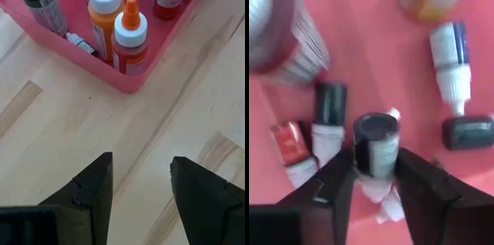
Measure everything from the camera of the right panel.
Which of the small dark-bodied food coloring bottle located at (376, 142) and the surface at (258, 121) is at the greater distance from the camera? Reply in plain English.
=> That's the surface at (258, 121).
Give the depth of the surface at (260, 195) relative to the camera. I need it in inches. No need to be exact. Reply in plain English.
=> Roughly 5 inches from the viewpoint.
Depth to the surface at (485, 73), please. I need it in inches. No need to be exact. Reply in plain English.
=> Maybe 5 inches.
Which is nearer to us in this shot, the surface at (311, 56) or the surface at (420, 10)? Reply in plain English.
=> The surface at (311, 56), by the look of it.
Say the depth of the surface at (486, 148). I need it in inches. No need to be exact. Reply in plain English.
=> That's 5 inches.
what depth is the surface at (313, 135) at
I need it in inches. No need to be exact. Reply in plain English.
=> Approximately 5 inches.
